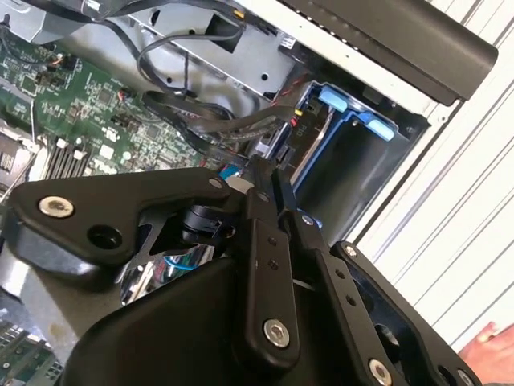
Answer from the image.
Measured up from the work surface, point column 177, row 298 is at 28.1 cm.
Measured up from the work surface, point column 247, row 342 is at 28.9 cm.
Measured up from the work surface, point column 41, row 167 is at 2.1 cm.
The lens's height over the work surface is 33.7 cm.
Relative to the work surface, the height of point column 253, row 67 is 8.8 cm.
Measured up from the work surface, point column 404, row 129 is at 14.2 cm.
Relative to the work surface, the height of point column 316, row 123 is 14.1 cm.
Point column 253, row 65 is 8.8 cm above the work surface.
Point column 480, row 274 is 0.0 cm above the work surface.
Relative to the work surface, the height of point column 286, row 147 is 14.1 cm.
